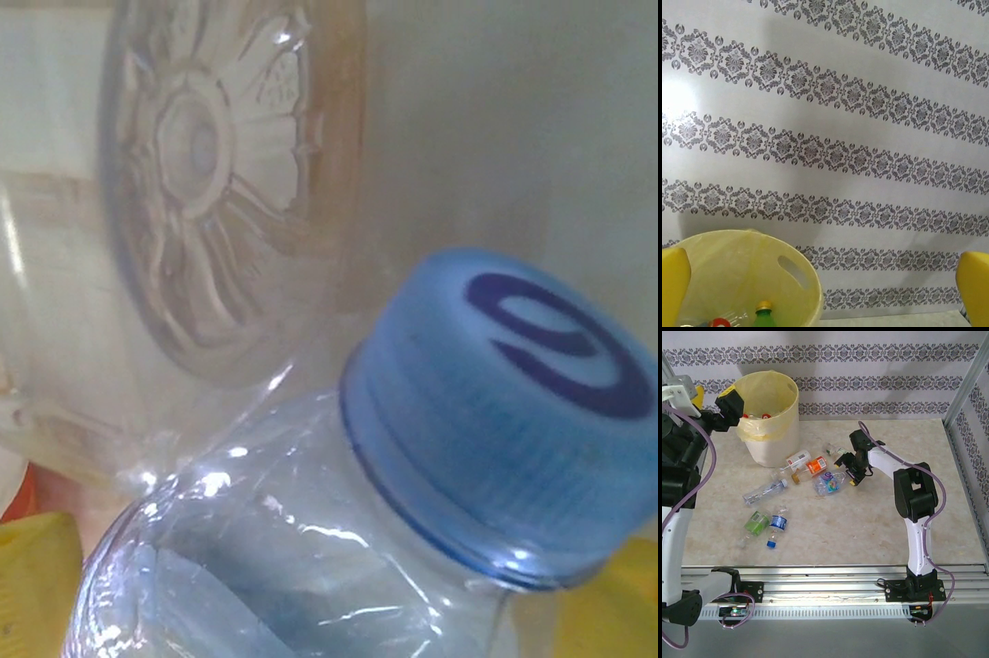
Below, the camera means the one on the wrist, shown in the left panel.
<question>sideways offset the blue cap at pixel 521,411 vs gripper
No need to be exact. Reply in plain English.</question>
<answer>My estimate is 1 inch right.</answer>
